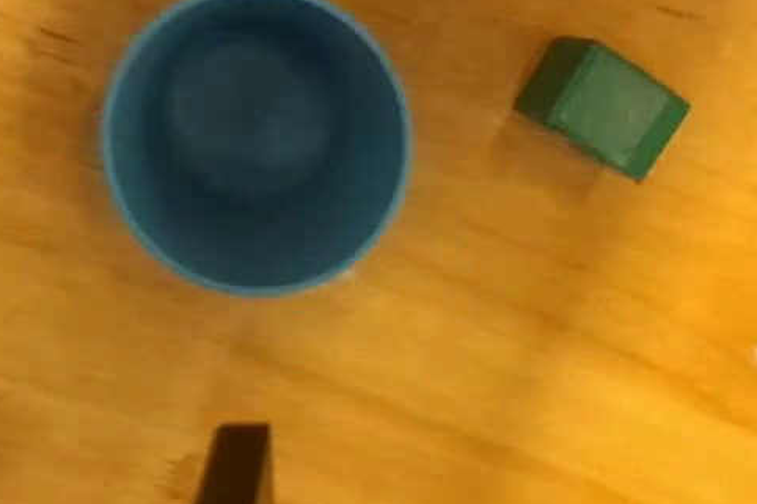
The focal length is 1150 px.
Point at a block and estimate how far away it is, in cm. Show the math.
Location: (592, 96)
Edges: (539, 65), (668, 143)
Apparent size = √((668 − 539)² + (143 − 65)²) = 151 px
Physical size ≈ 5.1 cm
Depth = focal length × physical size ÷ apparent size = 1150 × 5.1 ÷ 151 = 38.8 cm
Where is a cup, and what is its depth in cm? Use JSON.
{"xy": [258, 135], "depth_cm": 39.3}
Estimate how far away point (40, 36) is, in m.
0.382
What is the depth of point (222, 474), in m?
0.139
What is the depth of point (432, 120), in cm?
40.3
